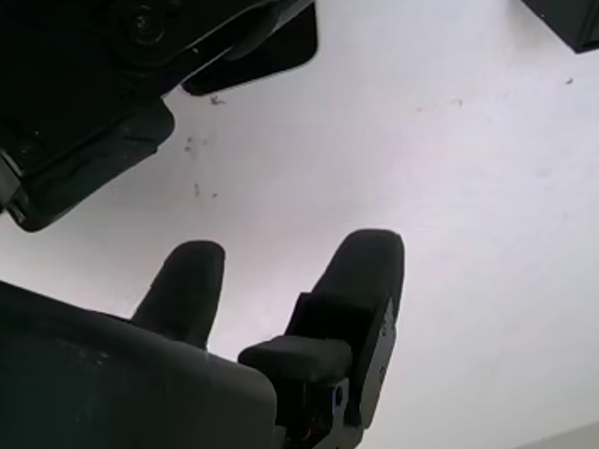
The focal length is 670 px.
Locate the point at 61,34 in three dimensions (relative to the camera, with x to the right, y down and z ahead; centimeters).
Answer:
(-3.1, -2.4, 8.2)

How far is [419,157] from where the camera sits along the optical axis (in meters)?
0.281

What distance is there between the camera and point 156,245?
27.0cm

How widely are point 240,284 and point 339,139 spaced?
0.092 meters

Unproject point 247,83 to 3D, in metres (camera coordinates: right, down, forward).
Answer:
(-0.018, -0.047, 0.221)

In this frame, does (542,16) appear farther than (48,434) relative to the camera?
Yes

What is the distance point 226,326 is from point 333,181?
0.106 m

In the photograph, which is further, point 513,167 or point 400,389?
point 400,389

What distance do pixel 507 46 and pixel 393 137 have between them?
52 mm

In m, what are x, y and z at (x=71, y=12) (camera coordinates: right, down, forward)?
(-0.030, -0.028, 0.083)

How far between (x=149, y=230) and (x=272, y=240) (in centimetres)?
5.8

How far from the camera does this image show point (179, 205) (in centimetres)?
25.6

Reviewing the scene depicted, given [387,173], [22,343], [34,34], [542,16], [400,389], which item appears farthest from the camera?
[400,389]

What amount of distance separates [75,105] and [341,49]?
0.154m

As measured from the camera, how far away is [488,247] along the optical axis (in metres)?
0.354

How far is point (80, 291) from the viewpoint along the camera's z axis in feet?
0.907

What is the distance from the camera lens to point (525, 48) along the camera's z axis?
0.819 feet

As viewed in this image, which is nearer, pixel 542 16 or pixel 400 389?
pixel 542 16

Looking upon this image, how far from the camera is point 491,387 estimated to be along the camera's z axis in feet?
1.693

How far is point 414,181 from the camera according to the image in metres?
0.291

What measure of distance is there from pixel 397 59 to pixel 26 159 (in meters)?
0.177

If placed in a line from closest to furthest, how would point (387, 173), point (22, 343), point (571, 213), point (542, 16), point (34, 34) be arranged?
1. point (22, 343)
2. point (34, 34)
3. point (542, 16)
4. point (387, 173)
5. point (571, 213)

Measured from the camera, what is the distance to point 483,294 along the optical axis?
394 millimetres
